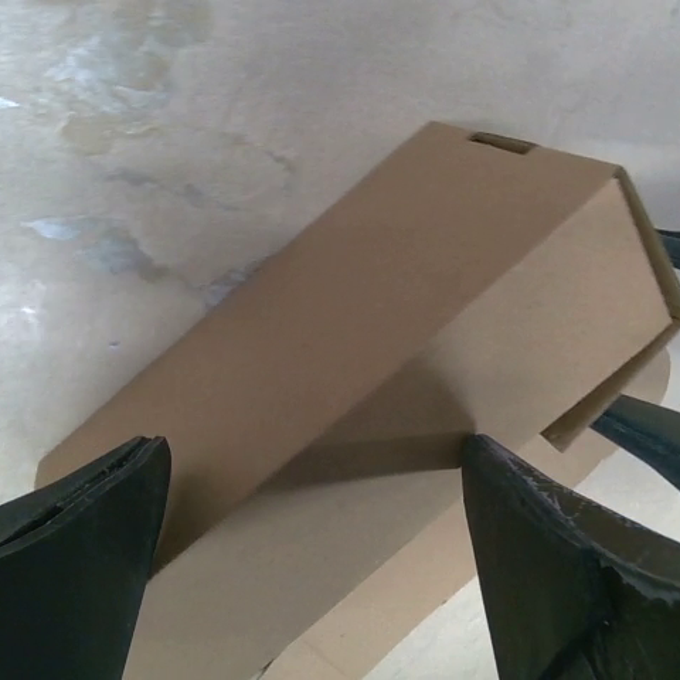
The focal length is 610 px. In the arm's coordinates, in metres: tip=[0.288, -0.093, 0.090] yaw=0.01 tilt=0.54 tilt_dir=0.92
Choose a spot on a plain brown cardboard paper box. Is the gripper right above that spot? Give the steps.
Plain brown cardboard paper box: pixel (466, 305)
Where the gripper would land: (312, 448)
Error right in the image ≈ 0.031 m
Error up in the image ≈ 0.038 m
Image right, in the arm's axes = (cos(yaw), sin(yaw)) = (cos(0.01), sin(0.01)) = (1.000, 0.010)
Image up, in the arm's axes = (-sin(yaw), cos(yaw)) = (-0.010, 1.000)
Move = error right × image right + error up × image up = 0.031 × (1.000, 0.010) + 0.038 × (-0.010, 1.000) = (0.031, 0.038) m
New position = tip + move = (0.288, -0.093) + (0.031, 0.038) = (0.319, -0.055) m
Distance to move = √(0.031² + 0.038²) = 0.049 m
Lined up (within 0.02 m)? 0.049 ≥ 0.02, so no
